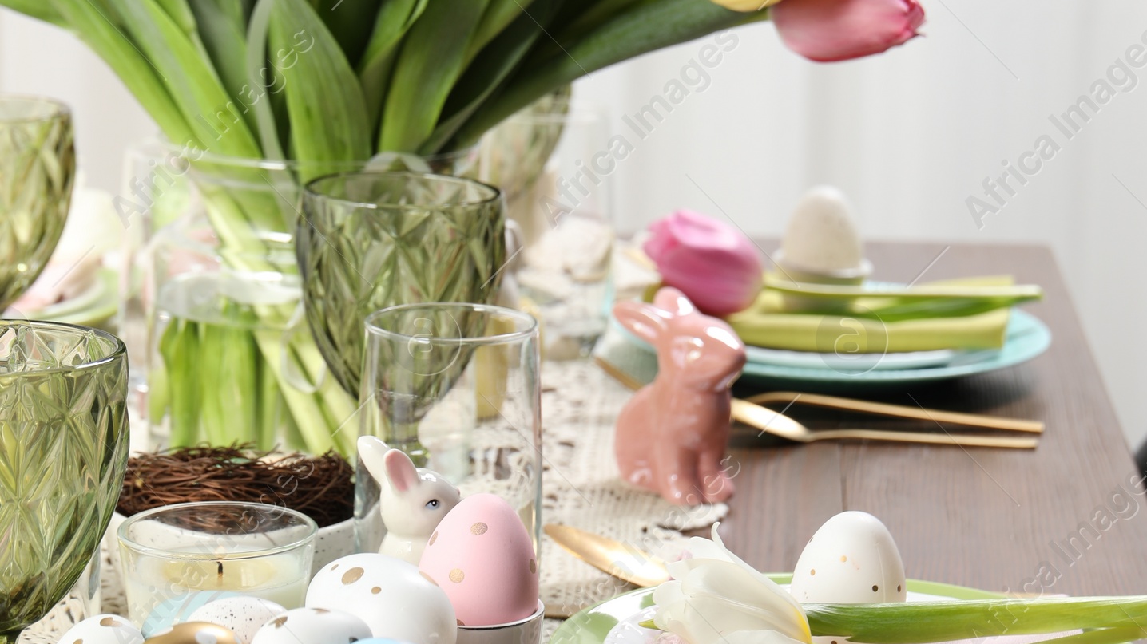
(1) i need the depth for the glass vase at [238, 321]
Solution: 120.1 centimetres
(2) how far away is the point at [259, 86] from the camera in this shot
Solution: 121.7 centimetres
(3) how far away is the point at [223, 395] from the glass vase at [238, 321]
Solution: 3.5 centimetres
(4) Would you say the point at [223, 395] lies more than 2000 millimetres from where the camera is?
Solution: No
